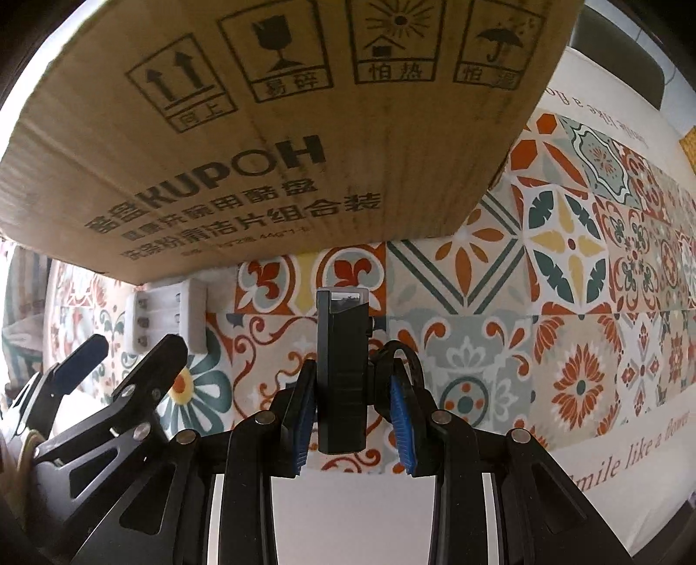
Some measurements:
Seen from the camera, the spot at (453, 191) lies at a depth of 93 mm.
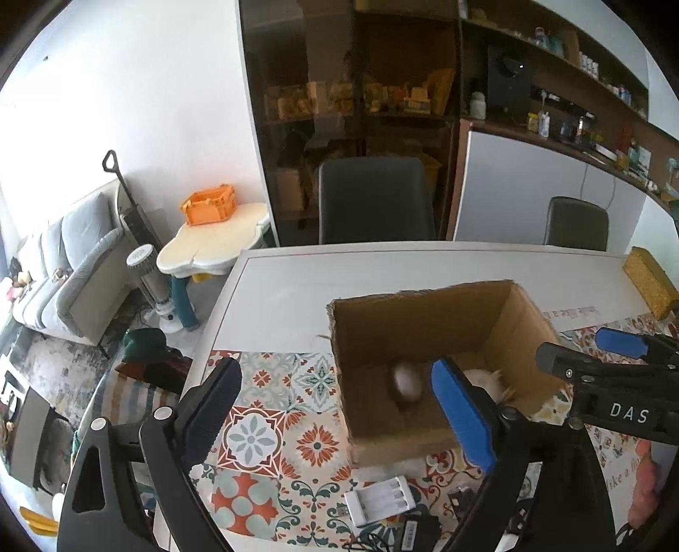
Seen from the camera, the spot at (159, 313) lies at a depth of 1338 mm.
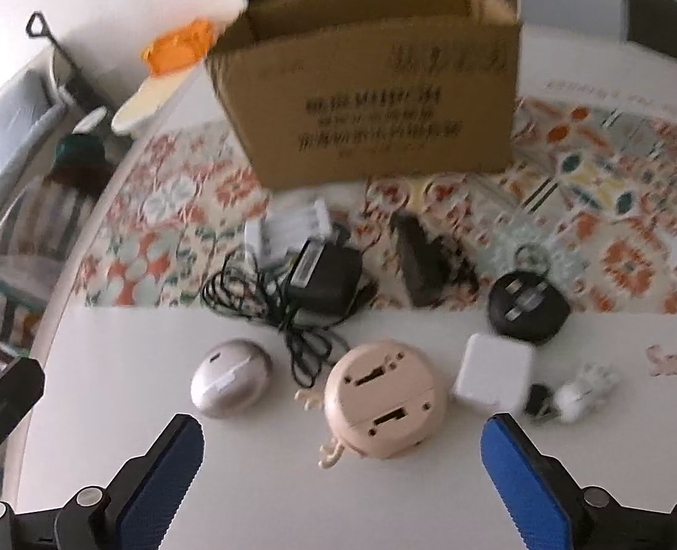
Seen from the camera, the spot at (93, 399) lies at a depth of 279 mm.
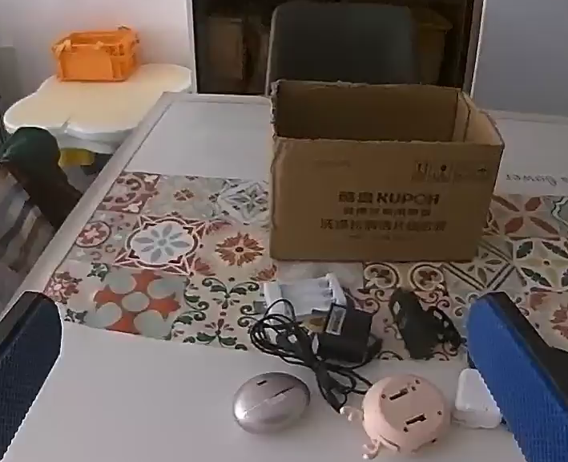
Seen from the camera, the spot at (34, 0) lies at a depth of 1666 mm.
